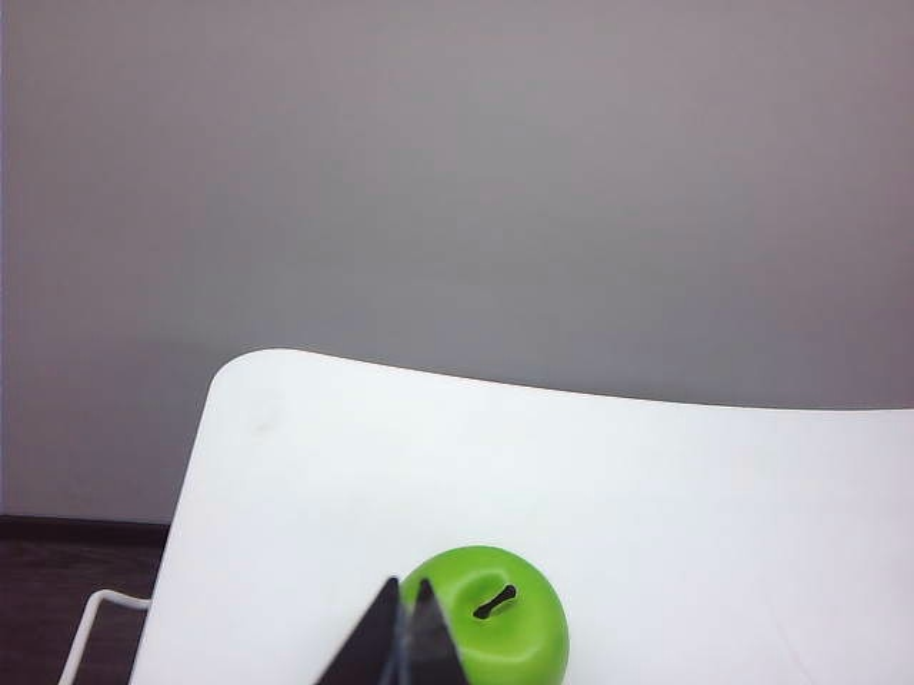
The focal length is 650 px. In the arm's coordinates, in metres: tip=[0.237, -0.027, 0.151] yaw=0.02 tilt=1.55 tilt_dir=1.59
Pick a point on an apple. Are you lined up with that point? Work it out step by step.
Apple: at (500, 628)
Spot straight below the gripper: below the image
Offset right in the image ≈ 0.046 m
Offset up in the image ≈ 0.103 m
Image right, in the arm's axes = (cos(yaw), sin(yaw)) = (cos(0.02), sin(0.02)) = (1.000, 0.020)
Image up, in the arm's axes = (-sin(yaw), cos(yaw)) = (-0.020, 1.000)
Move = offset right * image right + offset up * image up = 0.046 * (1.000, 0.020) + 0.103 * (-0.020, 1.000) = (0.044, 0.104) m
New position = tip + move = (0.237, -0.027) + (0.044, 0.104) = (0.281, 0.077) m
Length of the move = sqrt(0.044^2 + 0.104^2) = 0.113 m
Lined up (within 0.02 m)? 0.113 >= 0.02, so no
